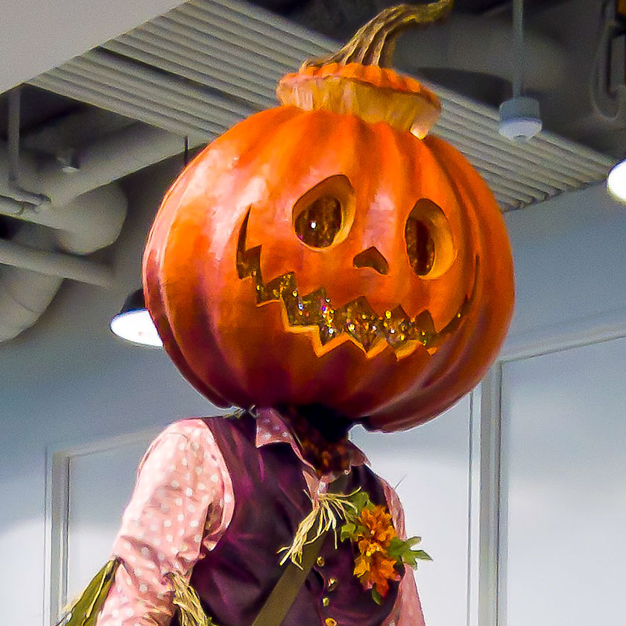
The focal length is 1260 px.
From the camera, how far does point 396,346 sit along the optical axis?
126cm

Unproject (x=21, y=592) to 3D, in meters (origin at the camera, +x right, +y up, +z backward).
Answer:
(-1.46, -1.40, -6.30)

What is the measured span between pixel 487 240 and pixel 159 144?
11.0 ft

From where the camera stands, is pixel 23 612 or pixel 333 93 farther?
pixel 23 612

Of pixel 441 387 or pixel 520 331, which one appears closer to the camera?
pixel 441 387

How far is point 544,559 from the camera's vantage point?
4027 millimetres

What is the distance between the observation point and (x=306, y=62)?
4.48 ft

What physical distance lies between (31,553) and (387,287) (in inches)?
211

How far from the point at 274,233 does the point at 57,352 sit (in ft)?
16.9

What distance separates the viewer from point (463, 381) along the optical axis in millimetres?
1318

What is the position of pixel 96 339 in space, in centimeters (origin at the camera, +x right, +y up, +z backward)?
(-103, -13, -602)

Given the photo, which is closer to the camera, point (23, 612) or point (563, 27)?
point (563, 27)

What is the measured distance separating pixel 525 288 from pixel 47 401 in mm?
2895

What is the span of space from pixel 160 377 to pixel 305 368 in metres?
4.41

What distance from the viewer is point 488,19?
4.04 metres

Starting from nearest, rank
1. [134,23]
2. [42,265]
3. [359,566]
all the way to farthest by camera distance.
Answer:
[359,566] → [134,23] → [42,265]

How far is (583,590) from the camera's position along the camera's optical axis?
389 centimetres

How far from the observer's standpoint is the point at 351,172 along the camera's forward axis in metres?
1.27

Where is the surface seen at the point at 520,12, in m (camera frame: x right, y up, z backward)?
(0.55, 0.80, -3.36)

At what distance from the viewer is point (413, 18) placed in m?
1.35

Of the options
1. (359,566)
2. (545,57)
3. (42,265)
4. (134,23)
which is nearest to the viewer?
(359,566)

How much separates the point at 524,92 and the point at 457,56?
248mm

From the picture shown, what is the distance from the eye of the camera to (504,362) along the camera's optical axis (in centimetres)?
429
